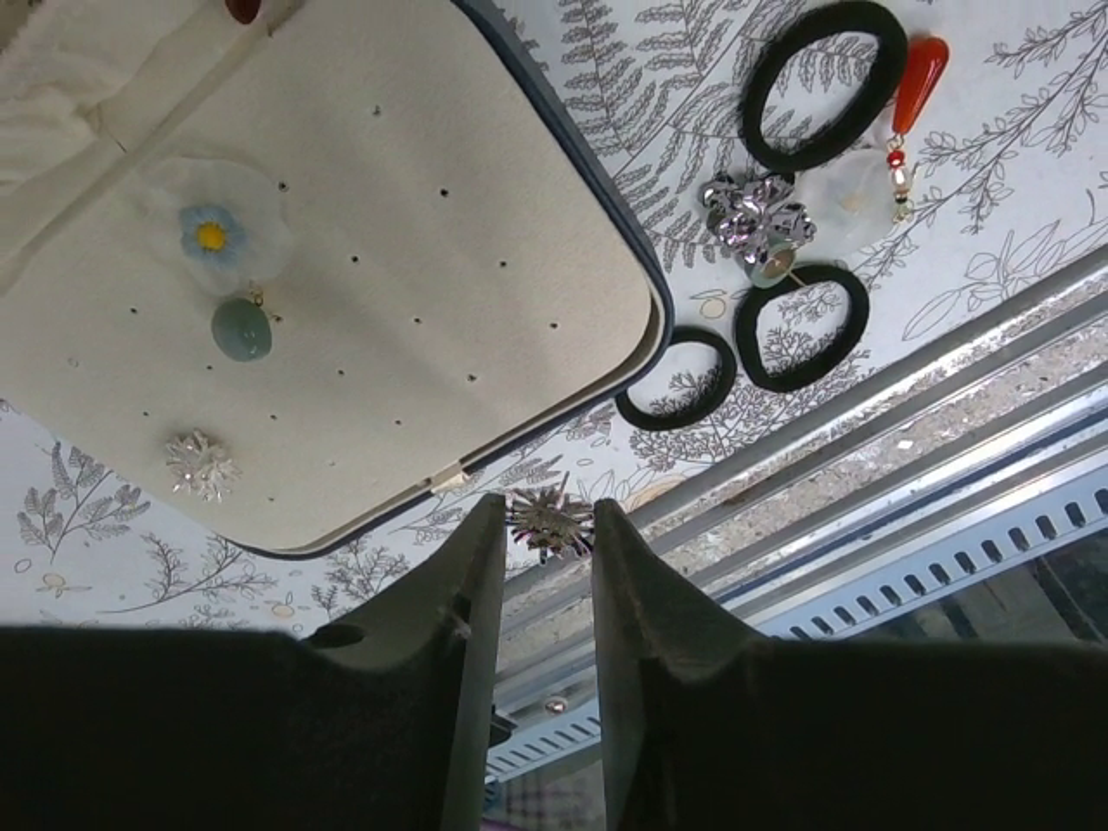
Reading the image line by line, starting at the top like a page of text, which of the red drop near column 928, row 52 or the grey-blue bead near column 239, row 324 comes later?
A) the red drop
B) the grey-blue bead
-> B) the grey-blue bead
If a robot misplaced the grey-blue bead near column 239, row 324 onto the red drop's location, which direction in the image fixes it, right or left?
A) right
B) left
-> B) left
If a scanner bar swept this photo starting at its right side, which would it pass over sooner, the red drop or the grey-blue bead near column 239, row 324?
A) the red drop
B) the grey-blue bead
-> A) the red drop
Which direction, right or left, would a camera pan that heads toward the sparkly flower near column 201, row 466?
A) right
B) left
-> B) left
